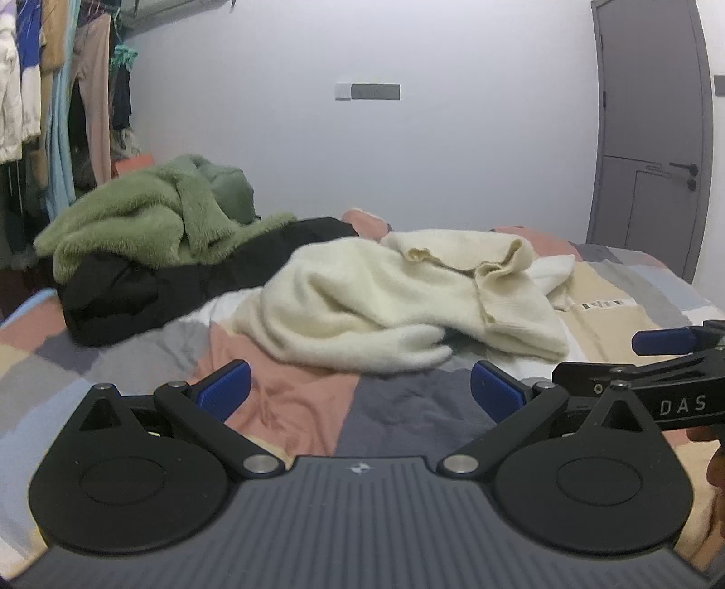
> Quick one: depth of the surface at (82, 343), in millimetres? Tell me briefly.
The surface at (82, 343) is at a depth of 391 millimetres.
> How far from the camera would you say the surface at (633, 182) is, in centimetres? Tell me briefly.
The surface at (633, 182) sits 136.6 centimetres from the camera.
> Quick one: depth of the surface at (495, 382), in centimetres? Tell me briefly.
The surface at (495, 382) lies at roughly 11.6 centimetres from the camera.
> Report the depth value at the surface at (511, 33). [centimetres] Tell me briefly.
The surface at (511, 33) lies at roughly 143.7 centimetres from the camera.
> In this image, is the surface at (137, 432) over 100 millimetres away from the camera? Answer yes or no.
no
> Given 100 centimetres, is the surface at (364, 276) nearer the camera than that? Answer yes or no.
yes
